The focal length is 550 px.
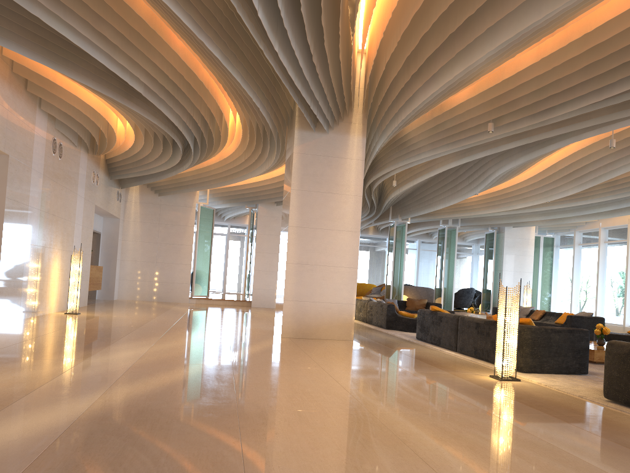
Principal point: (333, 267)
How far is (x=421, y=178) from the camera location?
42.2 ft

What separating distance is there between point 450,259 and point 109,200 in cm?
1212

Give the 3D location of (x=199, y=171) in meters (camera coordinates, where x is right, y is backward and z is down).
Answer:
(-3.82, -15.46, -2.73)

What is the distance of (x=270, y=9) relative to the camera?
18.8 ft

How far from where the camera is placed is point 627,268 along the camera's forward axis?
17505mm

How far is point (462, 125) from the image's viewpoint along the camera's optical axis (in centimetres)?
918

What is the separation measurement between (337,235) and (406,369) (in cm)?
350

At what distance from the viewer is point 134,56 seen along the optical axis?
277 inches

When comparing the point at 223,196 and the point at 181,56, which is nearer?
the point at 181,56

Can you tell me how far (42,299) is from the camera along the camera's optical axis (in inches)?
411

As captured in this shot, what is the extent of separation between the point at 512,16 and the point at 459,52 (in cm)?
102

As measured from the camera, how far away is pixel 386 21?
6.23 metres

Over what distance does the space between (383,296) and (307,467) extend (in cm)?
1981

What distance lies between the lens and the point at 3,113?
8.06 meters

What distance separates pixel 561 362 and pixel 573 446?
11.3ft

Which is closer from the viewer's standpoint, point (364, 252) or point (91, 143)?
point (91, 143)

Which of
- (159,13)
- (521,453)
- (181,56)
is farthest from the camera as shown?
(181,56)

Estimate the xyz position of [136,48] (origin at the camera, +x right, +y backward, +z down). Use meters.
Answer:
(-2.56, -7.07, -2.84)

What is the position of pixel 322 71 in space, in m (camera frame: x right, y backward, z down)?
(-0.16, -7.42, -2.67)

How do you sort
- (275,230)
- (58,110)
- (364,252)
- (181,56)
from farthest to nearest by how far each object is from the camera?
(364,252), (275,230), (58,110), (181,56)

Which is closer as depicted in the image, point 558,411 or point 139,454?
point 139,454

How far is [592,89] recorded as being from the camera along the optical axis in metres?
6.87

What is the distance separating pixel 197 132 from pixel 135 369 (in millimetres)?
6536
